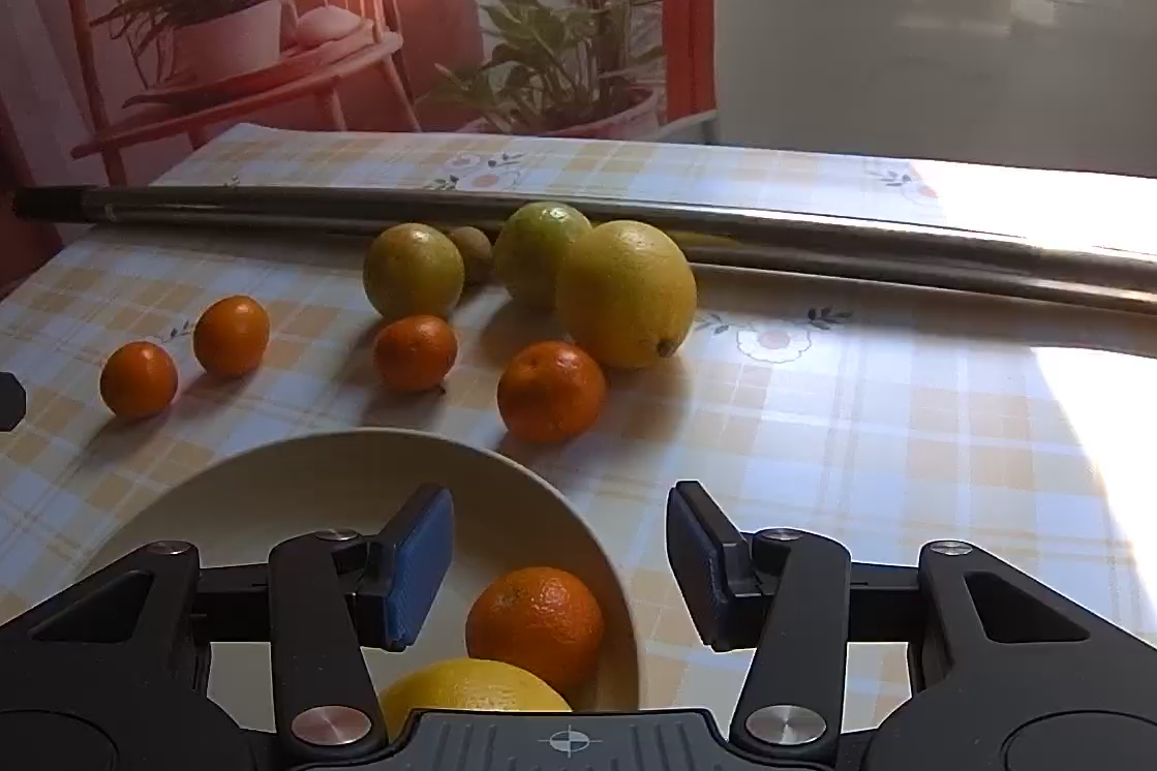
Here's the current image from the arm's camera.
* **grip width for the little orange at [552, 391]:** 38 mm
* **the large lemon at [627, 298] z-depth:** 283 mm
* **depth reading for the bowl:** 255 mm
